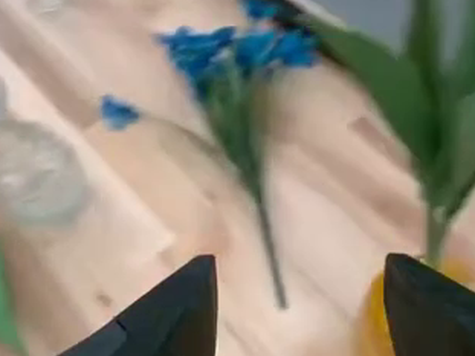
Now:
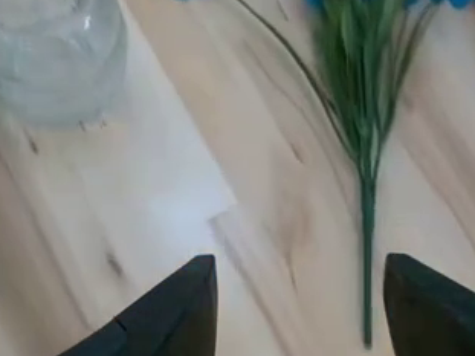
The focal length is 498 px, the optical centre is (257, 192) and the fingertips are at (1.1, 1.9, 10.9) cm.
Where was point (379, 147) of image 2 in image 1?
[260, 174]
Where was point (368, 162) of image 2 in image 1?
[255, 187]
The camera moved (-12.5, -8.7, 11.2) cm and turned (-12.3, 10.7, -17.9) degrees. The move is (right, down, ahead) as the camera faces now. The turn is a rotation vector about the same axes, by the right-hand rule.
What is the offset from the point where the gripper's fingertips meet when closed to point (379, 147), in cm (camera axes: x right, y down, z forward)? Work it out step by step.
Same point in image 1: (260, 174)
Lens distortion: small
With the camera's turn undone = (260, 174) rotated by (12.3, -10.7, 17.9) degrees = (189, 52)
Shift in x = 189 - 379 = -190 px
Pixels from centre = 189 - 257 = -68 px
Depth = (focal length * move right - pixels from centre * move ahead) / shift = (498 * (-12.5) - (-68) * 11.2) / (-190) = (-6225 - (-761.6)) / (-190) = -5463.4 / (-190) = 28.8 cm
Right of the camera = (x - centre x) * depth / focal length = (379 - 257) * 28.8 / 498 = 7.1 cm
Down from the camera = (y - centre y) * depth / focal length = (147 - 192) * 28.8 / 498 = -2.6 cm
Offset = (right, down, depth) - fingertips = (7.1, -2.6, 28.8) - (1.1, 1.9, 10.9) = (6.0, -4.5, 17.9) cm
If I closed now, would that point be between the fingertips? no
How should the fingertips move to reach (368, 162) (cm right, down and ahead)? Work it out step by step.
Same point in image 1: (255, 187)
Lens distortion: small
With the camera's turn undone = (255, 187) rotated by (12.3, -10.7, 17.9) degrees = (180, 63)
Shift in x = 180 - 368 = -188 px
Pixels from centre = 180 - 257 = -77 px
Depth = (focal length * move right - pixels from centre * move ahead) / shift = (498 * (-12.5) - (-77) * 11.2) / (-188) = (-6225 - (-862.4)) / (-188) = -5362.6 / (-188) = 28.5 cm
Right of the camera = (x - centre x) * depth / focal length = (368 - 257) * 28.5 / 498 = 6.4 cm
Down from the camera = (y - centre y) * depth / focal length = (162 - 192) * 28.5 / 498 = -1.7 cm
Offset = (right, down, depth) - fingertips = (6.4, -1.7, 28.5) - (1.1, 1.9, 10.9) = (5.3, -3.6, 17.6) cm
If I closed now, would that point be between the fingertips? no
